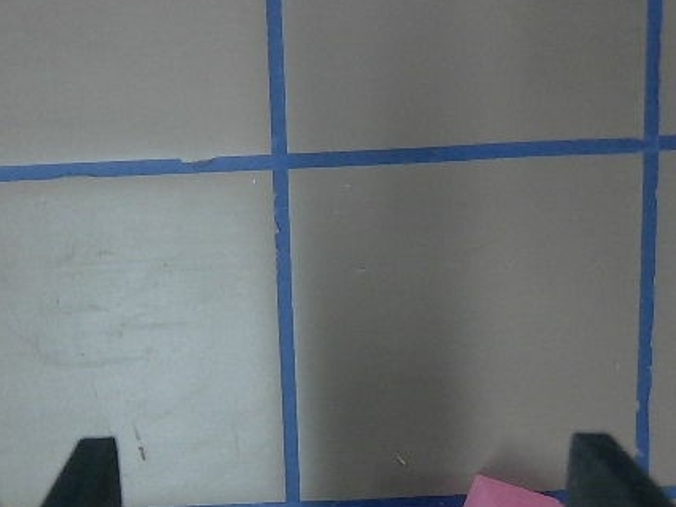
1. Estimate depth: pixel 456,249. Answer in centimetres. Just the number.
49.3
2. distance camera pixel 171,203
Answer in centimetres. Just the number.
47.7
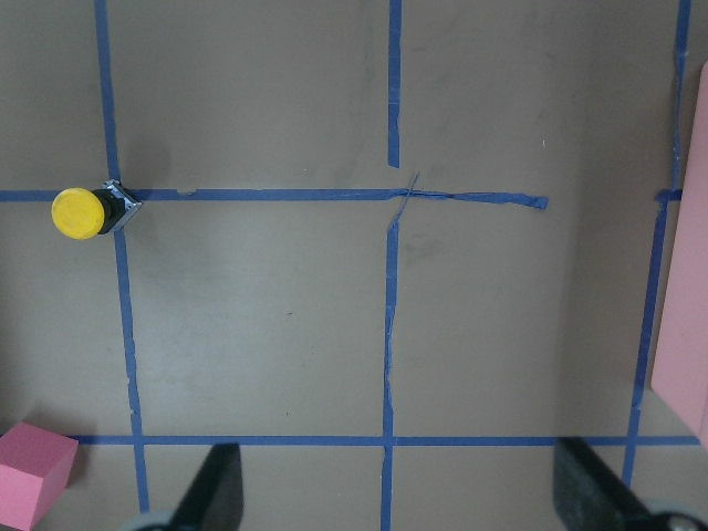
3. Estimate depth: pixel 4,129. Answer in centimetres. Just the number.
44.0
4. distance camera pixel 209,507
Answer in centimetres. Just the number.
11.5
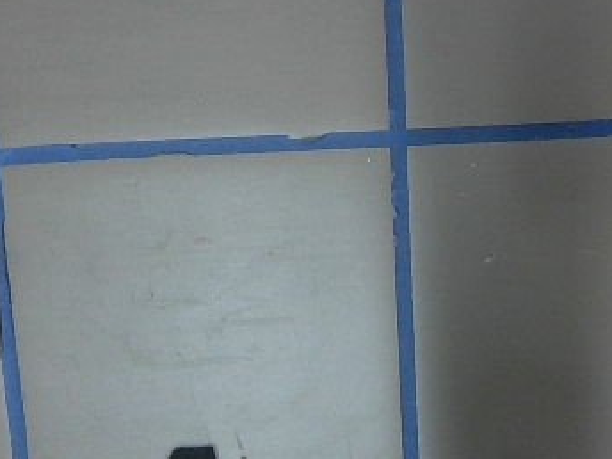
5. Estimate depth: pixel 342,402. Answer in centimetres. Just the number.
49.8
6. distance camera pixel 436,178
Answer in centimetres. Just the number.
47.8
